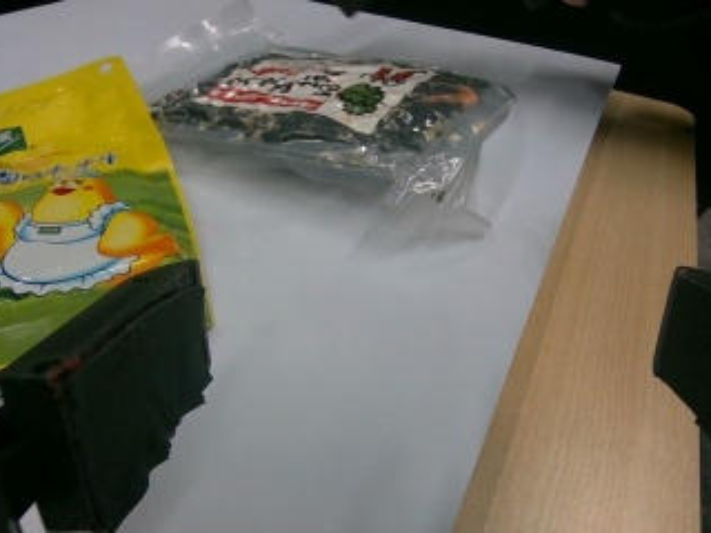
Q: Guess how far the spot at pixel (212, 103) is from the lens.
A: Close to 11.4 in.
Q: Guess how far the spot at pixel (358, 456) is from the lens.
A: Close to 5.9 in.
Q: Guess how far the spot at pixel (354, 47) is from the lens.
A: Close to 16.4 in.
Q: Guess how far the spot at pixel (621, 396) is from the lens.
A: Close to 7.5 in.
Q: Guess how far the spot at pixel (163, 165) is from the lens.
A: Close to 9.6 in.
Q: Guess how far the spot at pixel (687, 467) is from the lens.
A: Close to 6.6 in.
